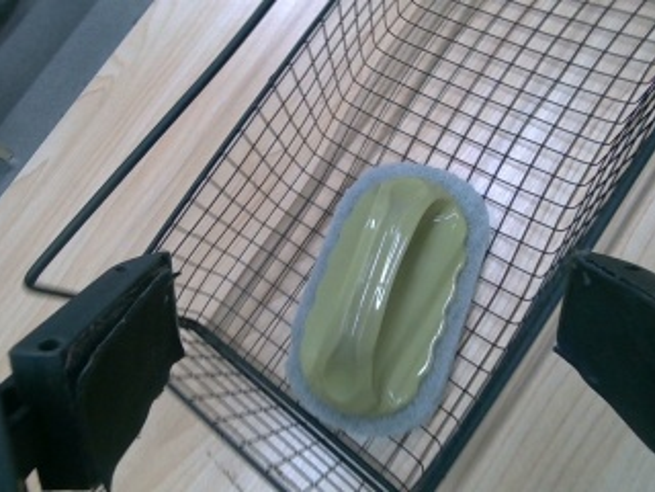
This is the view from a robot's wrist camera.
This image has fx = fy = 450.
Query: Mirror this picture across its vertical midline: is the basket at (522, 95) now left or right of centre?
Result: left
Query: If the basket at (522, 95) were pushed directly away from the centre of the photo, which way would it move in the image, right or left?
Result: right
